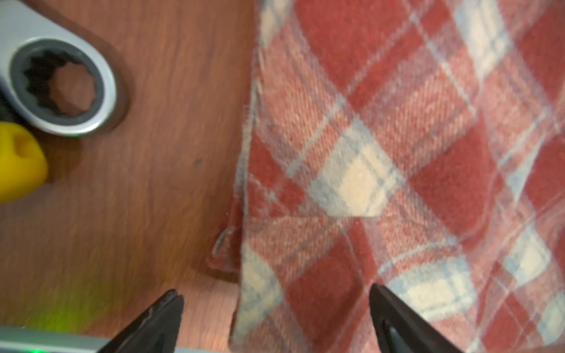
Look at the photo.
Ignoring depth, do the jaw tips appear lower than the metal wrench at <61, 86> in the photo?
Yes.
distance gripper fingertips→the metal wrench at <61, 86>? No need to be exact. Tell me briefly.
Around 0.13 meters, I'd say.
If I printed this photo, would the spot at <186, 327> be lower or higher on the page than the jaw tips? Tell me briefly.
The spot at <186, 327> is lower in the photo.
